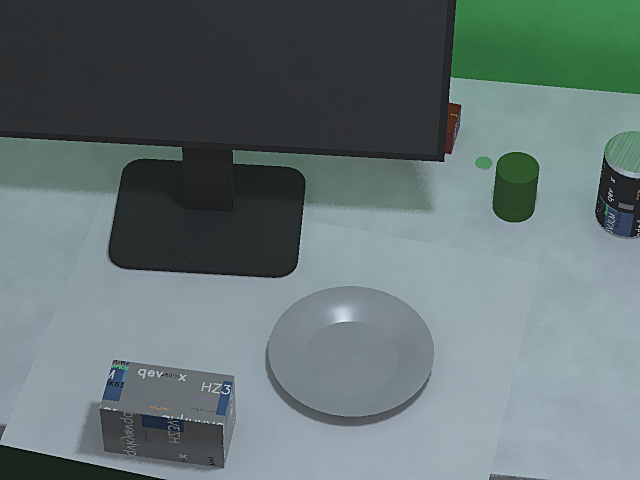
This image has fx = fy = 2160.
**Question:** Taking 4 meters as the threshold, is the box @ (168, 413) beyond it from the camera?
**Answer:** no

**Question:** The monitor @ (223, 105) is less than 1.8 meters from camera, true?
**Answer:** no

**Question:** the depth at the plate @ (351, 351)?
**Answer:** 2.41 meters

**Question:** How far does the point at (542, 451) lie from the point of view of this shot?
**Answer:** 2.33 meters

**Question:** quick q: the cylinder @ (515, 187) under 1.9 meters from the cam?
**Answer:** no

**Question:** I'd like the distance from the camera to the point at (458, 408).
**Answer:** 2.36 meters

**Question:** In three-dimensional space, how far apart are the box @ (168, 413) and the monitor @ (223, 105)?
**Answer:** 0.36 meters

